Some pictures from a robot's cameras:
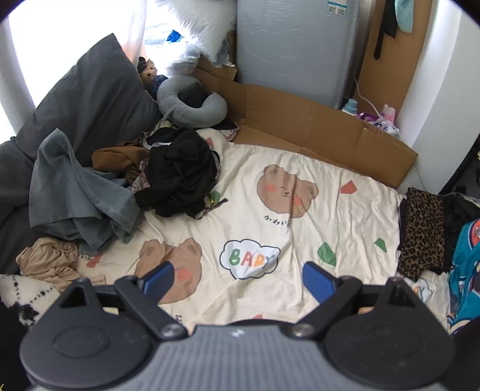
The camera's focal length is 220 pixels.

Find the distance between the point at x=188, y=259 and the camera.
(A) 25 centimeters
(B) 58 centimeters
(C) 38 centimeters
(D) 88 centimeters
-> B
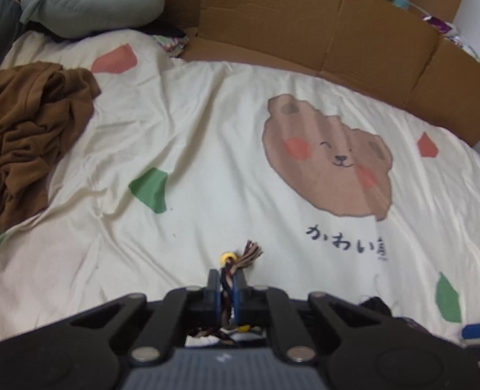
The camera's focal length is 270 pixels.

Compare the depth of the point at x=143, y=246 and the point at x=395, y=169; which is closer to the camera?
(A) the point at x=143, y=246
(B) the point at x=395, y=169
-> A
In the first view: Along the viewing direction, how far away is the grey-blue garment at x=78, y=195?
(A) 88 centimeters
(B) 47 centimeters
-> B
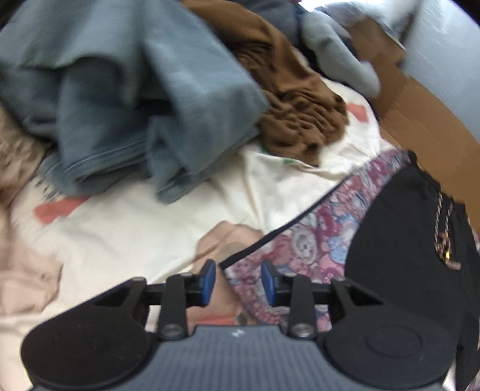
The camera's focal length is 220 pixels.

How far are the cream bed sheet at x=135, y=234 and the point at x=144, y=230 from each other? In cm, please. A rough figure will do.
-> 1 centimeter
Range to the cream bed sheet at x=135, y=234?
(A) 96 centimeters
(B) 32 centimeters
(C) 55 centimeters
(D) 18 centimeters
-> D
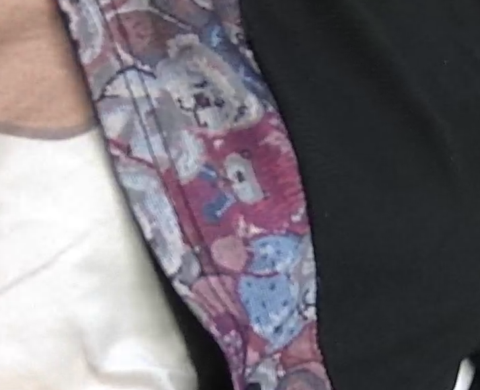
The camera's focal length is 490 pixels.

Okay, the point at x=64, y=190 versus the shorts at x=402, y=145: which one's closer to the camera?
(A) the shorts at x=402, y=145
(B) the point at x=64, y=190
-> B
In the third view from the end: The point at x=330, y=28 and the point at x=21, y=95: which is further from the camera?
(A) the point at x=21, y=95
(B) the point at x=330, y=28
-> B
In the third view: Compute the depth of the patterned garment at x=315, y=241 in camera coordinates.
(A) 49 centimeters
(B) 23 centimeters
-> B
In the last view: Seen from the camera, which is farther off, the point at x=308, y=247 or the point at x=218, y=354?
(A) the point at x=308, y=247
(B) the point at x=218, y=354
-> A
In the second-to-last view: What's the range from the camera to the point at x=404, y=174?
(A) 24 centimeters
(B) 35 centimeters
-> B
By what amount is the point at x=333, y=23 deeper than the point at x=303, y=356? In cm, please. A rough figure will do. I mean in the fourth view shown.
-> 4 centimeters
